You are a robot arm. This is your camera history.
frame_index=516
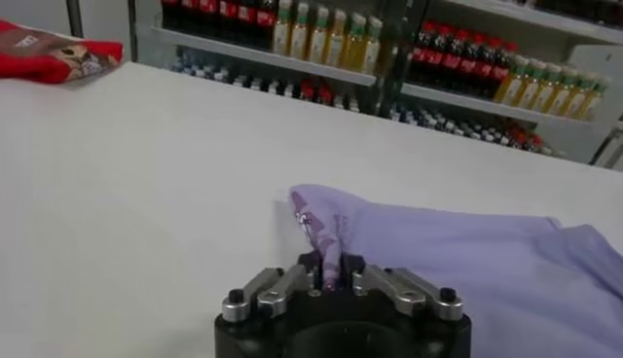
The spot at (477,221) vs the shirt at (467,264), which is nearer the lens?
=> The shirt at (467,264) is nearer.
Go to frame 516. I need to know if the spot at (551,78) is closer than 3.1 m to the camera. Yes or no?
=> Yes
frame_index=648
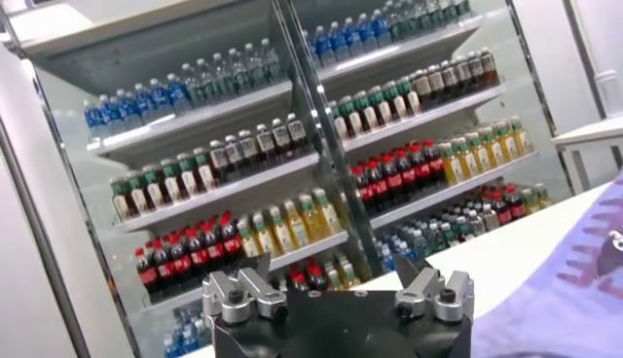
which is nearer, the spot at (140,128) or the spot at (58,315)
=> I'd say the spot at (140,128).
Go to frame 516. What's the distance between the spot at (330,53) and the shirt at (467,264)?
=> About 1.147 m.
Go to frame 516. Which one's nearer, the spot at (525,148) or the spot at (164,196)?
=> The spot at (164,196) is closer to the camera.
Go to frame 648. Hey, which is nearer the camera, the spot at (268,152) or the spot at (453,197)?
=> The spot at (268,152) is closest.
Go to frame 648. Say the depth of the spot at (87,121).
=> 1.300 m or so.
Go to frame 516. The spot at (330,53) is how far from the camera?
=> That's 1.267 m.
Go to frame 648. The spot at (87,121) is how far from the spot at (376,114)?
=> roughly 1.223 m
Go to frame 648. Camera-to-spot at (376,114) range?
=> About 1.459 m.
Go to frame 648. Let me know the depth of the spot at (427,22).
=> Close to 1.492 m.
